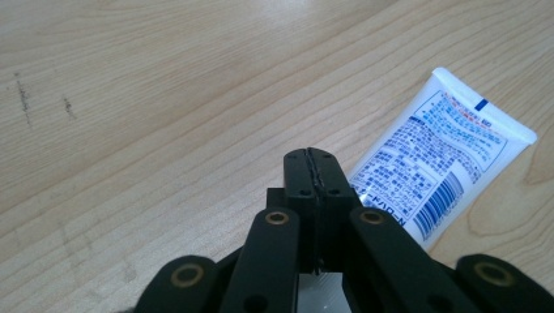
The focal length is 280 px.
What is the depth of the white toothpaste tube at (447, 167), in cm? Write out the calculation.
True size ≈ 5.3 cm
Opposite edges: (394, 123), (478, 193)
Size in the image = √((478 − 394)² + (193 − 123)²) = 109 px
Depth = focal length × true size ÷ size in the image = 280 × 5.3 ÷ 109 = 13.6 cm
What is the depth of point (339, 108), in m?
0.160
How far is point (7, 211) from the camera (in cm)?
13.6
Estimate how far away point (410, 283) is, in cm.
5.1
